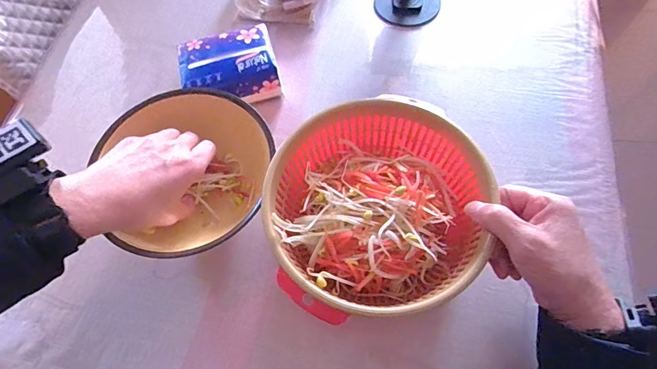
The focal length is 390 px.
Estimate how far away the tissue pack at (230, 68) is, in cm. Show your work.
Edge pixels: (180, 83), (276, 60)
Real size ~ 12.7 cm
Size in the image = sqrt((276 - 180)**2 + (83 - 60)**2) = 99 px
Depth = focal length * real size / size in the image = 390 * 12.7 / 99 = 50.0 cm
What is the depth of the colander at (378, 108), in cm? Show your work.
Edge pixels: (262, 201), (498, 200)
Real size ~ 23.5 cm
Size in the image = sqrt((498 - 262)**2 + (201 - 200)**2) = 236 px
Depth = focal length * real size / size in the image = 390 * 23.5 / 236 = 38.8 cm
